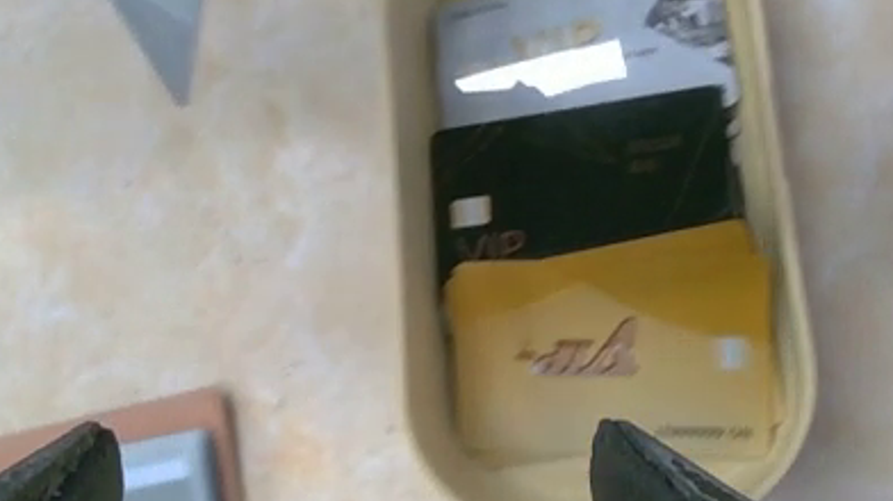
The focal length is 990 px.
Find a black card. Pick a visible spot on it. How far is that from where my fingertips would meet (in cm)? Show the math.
Where the fingertips would meet: at (355, 446), depth ≈ 14.9 cm
Black card: at (577, 178), depth ≈ 28.4 cm
Ahead = object depth − fingertip depth = 28.4 − 14.9 = 13.5 cm
Right of the fingertips ≈ 6.0 cm
Down from the fingertips ≈ -5.8 cm
Total distance = √(ahead² + right² + down²) = √(13.5² + 6.0² + (-5.8)²) = 15.9 cm
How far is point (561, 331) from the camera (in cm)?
27.6
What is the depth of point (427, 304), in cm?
28.2
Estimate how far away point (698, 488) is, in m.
0.113
